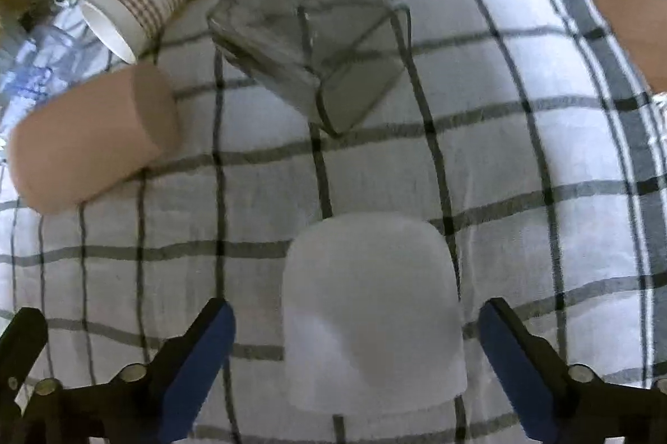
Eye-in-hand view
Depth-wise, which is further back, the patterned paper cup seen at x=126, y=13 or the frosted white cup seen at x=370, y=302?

the patterned paper cup

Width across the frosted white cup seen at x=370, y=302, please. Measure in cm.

5.9 cm

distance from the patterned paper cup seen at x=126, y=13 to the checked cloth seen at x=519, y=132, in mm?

259 mm

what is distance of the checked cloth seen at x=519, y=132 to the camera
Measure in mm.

170 mm

